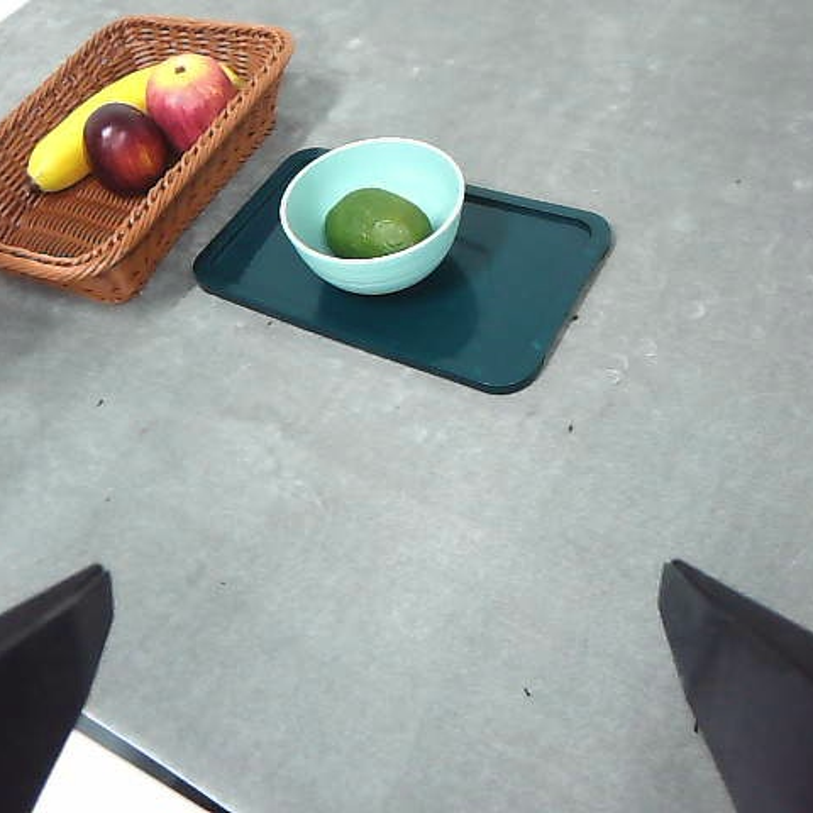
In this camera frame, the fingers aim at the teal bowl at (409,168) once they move up.
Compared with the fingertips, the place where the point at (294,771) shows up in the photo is lower.
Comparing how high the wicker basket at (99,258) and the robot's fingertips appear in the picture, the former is higher.
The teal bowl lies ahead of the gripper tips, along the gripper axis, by 17.1 inches.
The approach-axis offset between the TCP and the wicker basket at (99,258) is 15.2 inches.
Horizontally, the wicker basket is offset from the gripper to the left.
